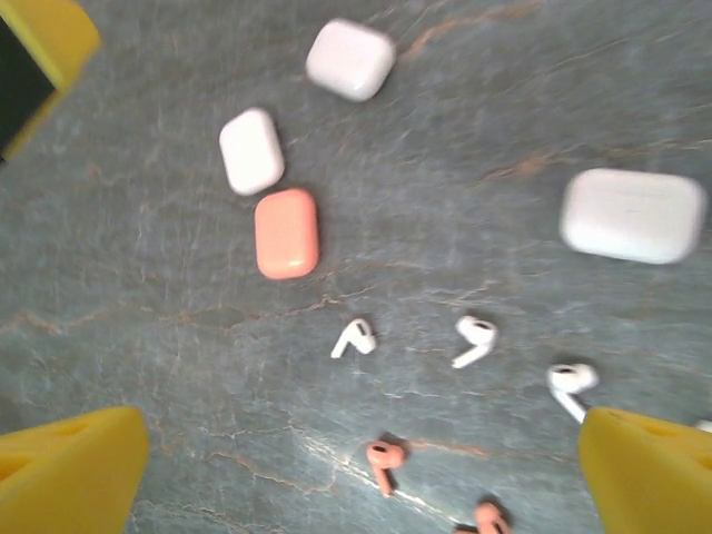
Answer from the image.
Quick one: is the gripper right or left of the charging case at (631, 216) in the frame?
left

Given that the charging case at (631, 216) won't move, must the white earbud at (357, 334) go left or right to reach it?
right

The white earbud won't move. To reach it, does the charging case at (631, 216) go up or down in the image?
down

